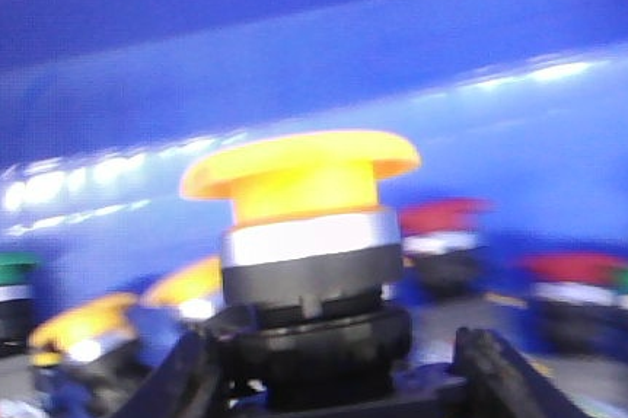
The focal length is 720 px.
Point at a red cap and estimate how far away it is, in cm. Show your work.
Pixel: (576, 267)
Edge pixels: (528, 268), (621, 268)
Span in pixels = 621 - 528 = 93 px
True span ≈ 3.3 cm
Depth = focal length * true span / span in pixels = 720 * 3.3 / 93 = 25.5 cm
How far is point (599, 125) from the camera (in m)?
0.30
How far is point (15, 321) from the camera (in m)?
0.26
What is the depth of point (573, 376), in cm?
25.4
